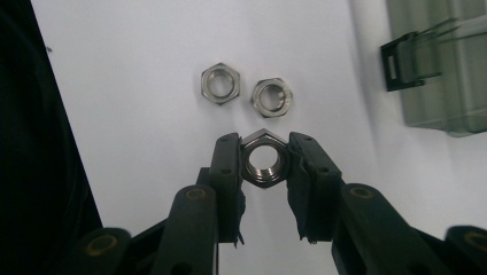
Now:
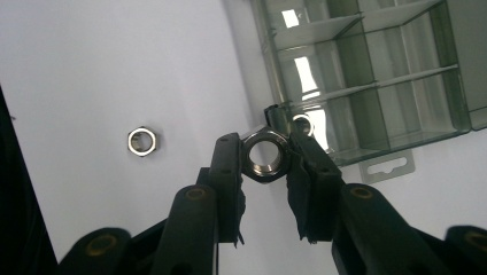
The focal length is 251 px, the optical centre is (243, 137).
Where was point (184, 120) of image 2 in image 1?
[269, 60]
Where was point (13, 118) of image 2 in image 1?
[48, 50]
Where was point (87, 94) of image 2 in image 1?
[143, 19]
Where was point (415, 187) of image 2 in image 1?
out of view
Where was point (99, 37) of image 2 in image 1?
out of view
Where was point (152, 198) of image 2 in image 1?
hidden
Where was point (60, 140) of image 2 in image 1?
[108, 81]
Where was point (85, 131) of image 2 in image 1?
[140, 69]
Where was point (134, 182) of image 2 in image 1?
[202, 140]
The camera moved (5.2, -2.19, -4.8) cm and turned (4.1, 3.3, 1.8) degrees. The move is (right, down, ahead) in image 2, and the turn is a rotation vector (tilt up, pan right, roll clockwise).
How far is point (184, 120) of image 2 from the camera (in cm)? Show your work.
Match in image 1: (269, 60)
Lens distortion: small
Without the rotation = (269, 60) rotated by (-4.1, -3.3, -1.8) degrees = (252, 79)
Parallax in x = 252 - 184 = 68 px
Pixels from centre = 252 - 243 = 9 px
Depth = (focal length · move right - pixels from centre · move ahead) / parallax = (251 · 5.2 - 9 · (-4.8)) / 68 = (1305.2 - (-43.2)) / 68 = 1348.4 / 68 = 19.8 cm
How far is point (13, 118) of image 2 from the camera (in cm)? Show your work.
Match in image 1: (48, 50)
Lens distortion: small
Without the rotation = (48, 50) rotated by (-4.1, -3.3, -1.8) degrees = (26, 73)
Parallax in y = 73 - 118 = -45 px
Pixels from centre = 73 - 137 = -64 px
Depth = (focal length · move down - pixels from centre · move ahead) / parallax = (251 · (-2.19) - (-64) · (-4.8)) / (-45) = (-549.69 - 307.2) / (-45) = -856.89 / (-45) = 19.0 cm
